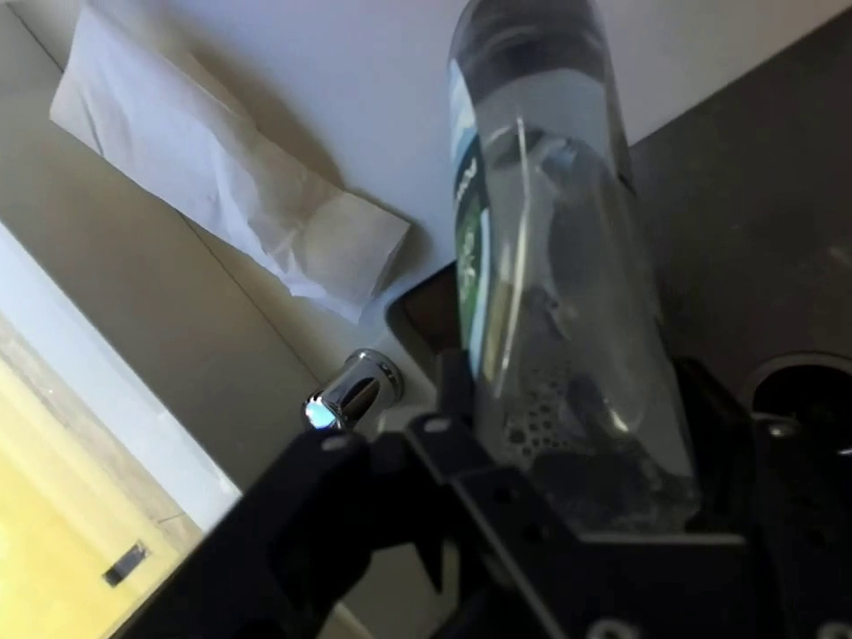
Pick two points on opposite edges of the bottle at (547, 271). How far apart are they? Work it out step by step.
Actual size ≈ 4.8 cm
Endpoints: (459, 290), (645, 251)
Size in the image = √((645 - 459)² + (290 - 251)²) = 190 px
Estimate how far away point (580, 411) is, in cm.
14.5
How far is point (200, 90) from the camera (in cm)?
36.1
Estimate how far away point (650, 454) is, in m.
0.140
